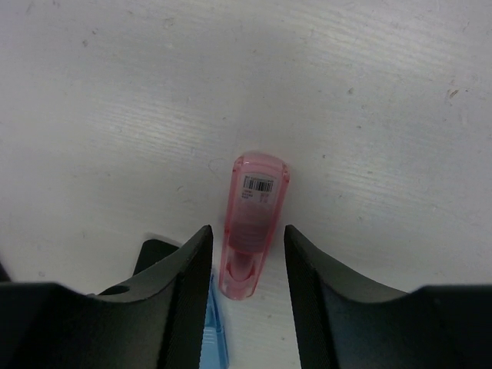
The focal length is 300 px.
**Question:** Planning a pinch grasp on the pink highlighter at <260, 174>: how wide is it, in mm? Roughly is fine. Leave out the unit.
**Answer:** 25

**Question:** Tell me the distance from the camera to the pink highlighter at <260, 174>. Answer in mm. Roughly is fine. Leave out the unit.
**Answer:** 137

